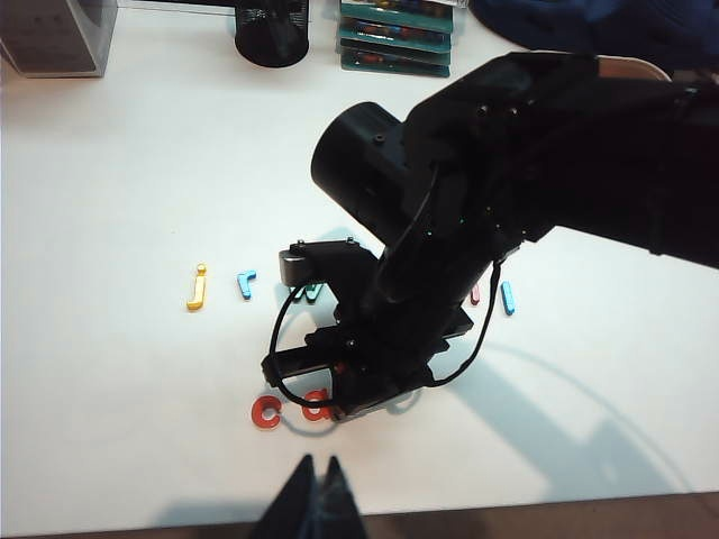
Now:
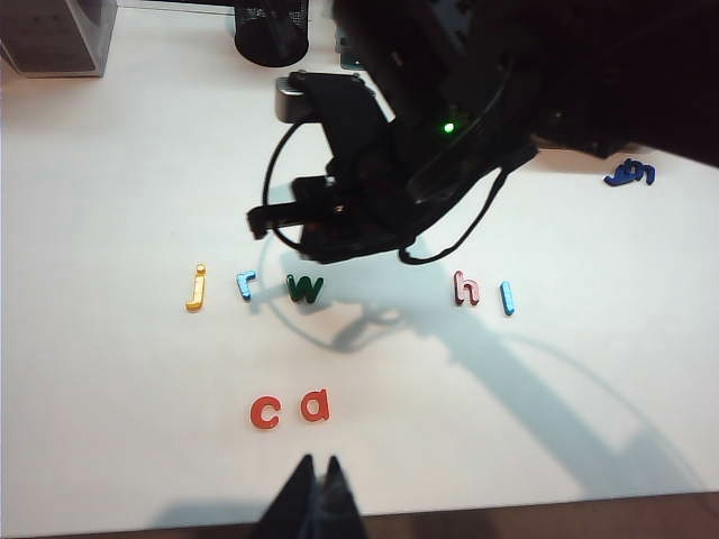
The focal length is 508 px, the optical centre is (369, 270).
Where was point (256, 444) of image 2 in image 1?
[257, 443]
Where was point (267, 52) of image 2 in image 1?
[268, 52]
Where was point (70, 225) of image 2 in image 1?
[70, 224]
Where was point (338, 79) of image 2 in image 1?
moved
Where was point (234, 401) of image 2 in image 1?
[234, 401]
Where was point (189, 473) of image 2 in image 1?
[189, 473]
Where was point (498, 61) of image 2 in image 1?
moved
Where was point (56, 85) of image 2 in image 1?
[56, 85]
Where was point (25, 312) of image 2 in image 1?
[25, 312]
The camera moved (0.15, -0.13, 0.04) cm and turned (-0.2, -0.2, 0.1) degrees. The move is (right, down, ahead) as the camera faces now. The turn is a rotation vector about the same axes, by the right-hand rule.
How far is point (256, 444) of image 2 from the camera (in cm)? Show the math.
Same point in image 1: (257, 443)
Lens distortion: small
With the camera's turn undone = (257, 443) rotated by (0.2, 0.2, -0.1) degrees = (259, 441)
Parallax in x = 259 - 256 = 3 px, too small to triangulate
Depth by eye ~ 37.7 cm
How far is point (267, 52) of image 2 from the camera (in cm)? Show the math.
Same point in image 1: (268, 52)
Lens distortion: small
With the camera's turn undone = (268, 52) rotated by (0.2, 0.2, -0.1) degrees = (269, 50)
Parallax in x = 269 - 267 = 2 px, too small to triangulate
Depth by eye ~ 56.7 cm
